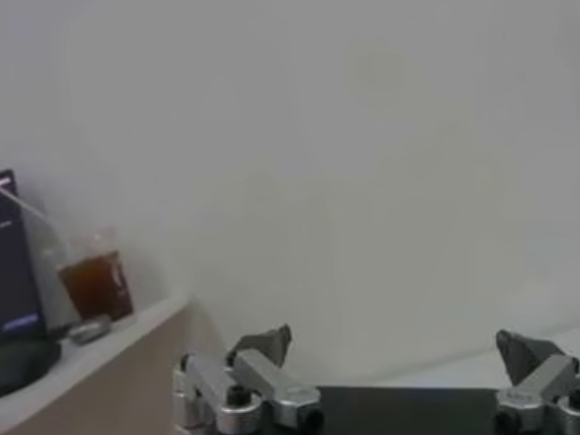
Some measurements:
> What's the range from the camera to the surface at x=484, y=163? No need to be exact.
650 millimeters
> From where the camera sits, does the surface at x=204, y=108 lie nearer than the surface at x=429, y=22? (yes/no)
no
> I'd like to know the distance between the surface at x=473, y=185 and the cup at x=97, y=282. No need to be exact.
529 millimeters
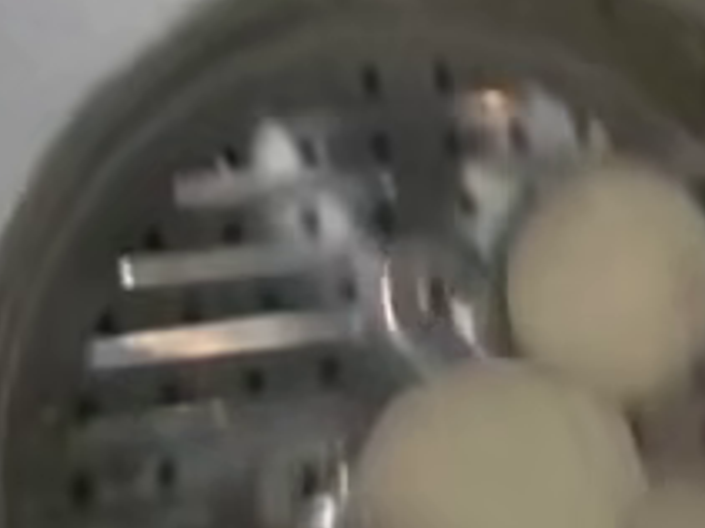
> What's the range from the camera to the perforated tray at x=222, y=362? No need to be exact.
335 millimeters
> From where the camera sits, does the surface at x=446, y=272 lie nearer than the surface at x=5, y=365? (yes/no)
no
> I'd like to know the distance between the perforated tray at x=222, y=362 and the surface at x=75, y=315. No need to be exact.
45 millimeters
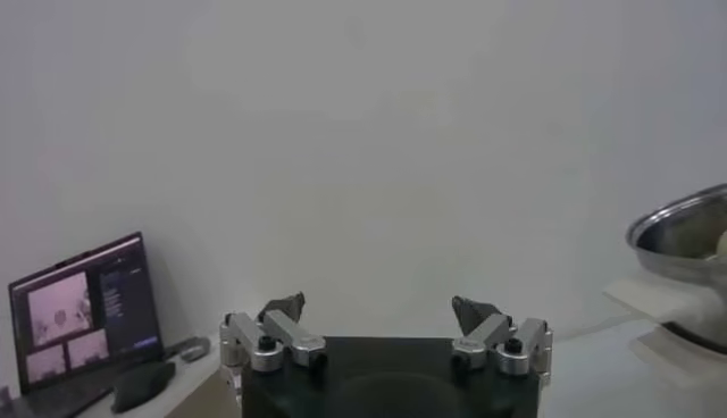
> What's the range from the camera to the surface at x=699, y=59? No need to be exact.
578 millimeters
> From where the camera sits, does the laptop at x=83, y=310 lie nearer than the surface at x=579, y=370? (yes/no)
no
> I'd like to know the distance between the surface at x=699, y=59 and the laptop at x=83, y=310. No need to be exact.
1217 millimeters
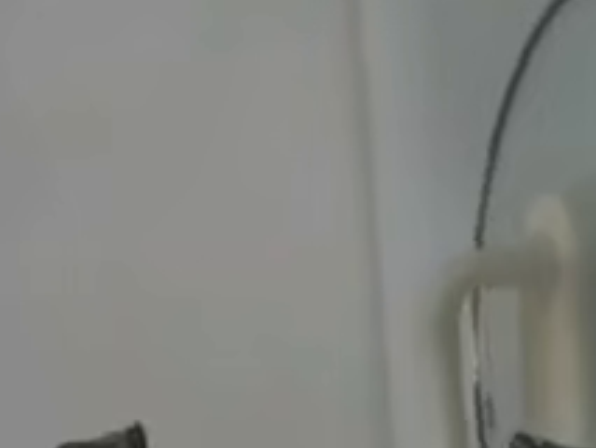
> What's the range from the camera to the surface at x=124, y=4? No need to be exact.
628 millimeters
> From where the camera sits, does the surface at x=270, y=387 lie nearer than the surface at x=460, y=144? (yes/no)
no
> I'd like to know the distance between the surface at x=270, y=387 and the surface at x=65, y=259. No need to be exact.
158 millimeters
